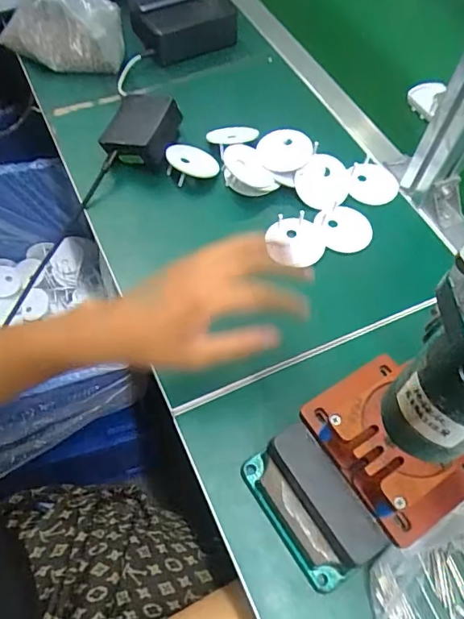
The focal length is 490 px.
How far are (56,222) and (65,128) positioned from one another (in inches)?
10.92

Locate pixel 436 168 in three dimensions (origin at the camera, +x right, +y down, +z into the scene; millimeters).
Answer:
(217, -150, 516)

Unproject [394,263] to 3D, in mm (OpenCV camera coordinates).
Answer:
(165, -47, 493)

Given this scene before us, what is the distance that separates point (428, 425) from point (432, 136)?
0.375 meters

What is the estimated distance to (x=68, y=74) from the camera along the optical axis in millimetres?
608

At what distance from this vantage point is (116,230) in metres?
0.594

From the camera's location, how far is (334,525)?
0.338 m

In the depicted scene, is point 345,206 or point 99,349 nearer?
point 99,349

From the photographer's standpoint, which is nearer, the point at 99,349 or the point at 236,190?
the point at 99,349

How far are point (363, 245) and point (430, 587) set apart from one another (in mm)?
318

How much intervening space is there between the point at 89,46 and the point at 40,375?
0.428 metres

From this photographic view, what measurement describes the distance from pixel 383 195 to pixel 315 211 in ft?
0.296

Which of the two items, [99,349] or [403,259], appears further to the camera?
[403,259]

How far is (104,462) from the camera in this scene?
0.831m

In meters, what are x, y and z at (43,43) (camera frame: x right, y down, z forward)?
(-0.240, -0.339, 0.620)

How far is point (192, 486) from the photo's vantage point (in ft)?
2.787

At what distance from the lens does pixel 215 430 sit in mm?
423

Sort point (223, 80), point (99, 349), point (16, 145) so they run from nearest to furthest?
1. point (99, 349)
2. point (223, 80)
3. point (16, 145)

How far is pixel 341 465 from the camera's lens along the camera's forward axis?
33.7 cm

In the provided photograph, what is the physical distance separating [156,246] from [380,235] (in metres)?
0.269

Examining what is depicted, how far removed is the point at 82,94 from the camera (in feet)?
2.013

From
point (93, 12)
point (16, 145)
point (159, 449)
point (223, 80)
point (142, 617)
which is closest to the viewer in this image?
point (142, 617)

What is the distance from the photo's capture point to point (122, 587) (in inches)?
18.57
